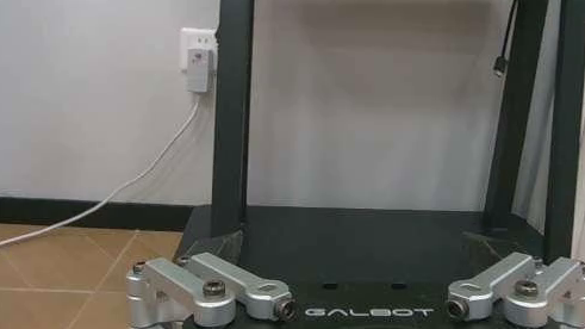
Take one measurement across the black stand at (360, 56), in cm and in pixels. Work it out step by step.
True size ≈ 54.6 cm
Edges: (219, 47), (583, 72)
Apparent size = √((583 - 219)² + (72 - 47)²) = 365 px
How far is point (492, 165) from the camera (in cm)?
93.3
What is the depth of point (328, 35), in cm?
92.6
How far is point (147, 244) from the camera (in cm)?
93.9
